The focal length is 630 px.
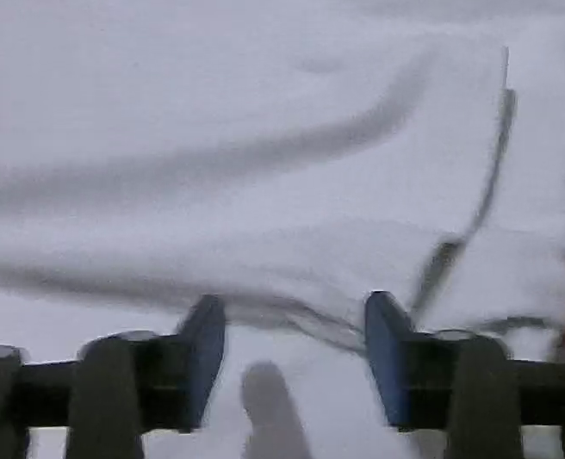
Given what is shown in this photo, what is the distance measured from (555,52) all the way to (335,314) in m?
0.138

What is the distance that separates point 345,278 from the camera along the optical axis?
185 mm

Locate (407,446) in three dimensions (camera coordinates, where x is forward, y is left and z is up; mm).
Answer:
(177, -36, -64)

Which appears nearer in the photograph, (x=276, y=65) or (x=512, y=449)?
(x=512, y=449)

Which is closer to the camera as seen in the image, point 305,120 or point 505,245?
point 505,245

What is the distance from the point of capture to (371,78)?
246 mm

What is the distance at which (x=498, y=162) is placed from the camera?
209mm

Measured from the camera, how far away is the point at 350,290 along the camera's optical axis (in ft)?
0.602

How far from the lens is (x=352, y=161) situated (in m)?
0.229

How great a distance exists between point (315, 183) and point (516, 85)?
85 millimetres

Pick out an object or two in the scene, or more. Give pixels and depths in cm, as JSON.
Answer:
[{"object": "folded white garment", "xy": [146, 128], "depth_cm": 26.6}]

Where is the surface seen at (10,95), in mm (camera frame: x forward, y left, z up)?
(316, 146, 69)

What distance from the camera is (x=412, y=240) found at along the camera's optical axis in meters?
0.187

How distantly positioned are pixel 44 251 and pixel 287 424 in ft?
0.368

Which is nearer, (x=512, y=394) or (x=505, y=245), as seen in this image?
(x=512, y=394)

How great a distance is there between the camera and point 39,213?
0.249 m

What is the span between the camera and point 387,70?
244 millimetres

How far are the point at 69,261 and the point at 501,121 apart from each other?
0.164 m
